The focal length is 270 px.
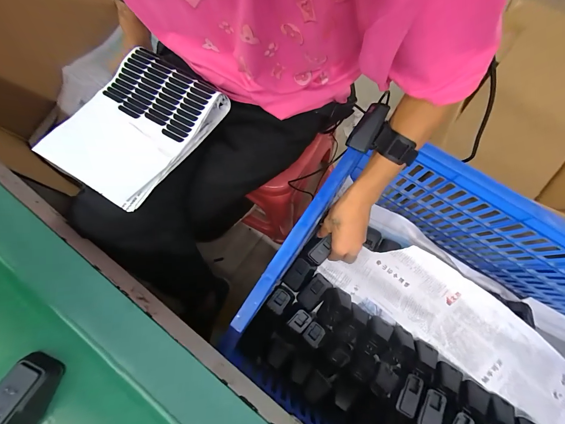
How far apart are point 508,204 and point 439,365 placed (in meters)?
0.30

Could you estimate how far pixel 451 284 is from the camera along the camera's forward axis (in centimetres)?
48.7

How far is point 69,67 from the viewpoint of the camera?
2.536 feet

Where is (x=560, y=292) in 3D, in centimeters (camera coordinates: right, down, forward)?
(52.9, 15.3, 50.8)

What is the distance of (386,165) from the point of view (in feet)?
1.24

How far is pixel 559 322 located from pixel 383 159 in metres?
0.58

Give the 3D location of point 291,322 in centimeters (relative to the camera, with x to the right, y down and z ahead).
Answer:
(1.7, 20.1, 48.1)

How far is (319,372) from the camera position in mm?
472

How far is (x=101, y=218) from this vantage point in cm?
33.0

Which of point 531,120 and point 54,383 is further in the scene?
point 531,120

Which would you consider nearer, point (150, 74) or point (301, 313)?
point (150, 74)

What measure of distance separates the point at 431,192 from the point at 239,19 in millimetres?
407

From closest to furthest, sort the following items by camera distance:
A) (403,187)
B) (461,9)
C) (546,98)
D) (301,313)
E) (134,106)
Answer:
(461,9), (134,106), (301,313), (403,187), (546,98)

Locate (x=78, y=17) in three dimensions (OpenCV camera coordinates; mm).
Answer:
(-598, -569, 779)

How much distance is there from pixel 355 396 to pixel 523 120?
3.224 feet

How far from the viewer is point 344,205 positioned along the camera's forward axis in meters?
0.42

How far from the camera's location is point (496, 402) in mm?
446

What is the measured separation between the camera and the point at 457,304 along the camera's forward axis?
1.601ft

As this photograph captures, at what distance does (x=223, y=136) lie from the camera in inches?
16.38

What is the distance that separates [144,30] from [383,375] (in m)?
0.77

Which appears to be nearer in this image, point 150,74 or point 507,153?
point 150,74

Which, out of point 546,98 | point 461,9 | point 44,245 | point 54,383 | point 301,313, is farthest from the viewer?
point 546,98

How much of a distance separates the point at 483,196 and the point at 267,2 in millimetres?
409
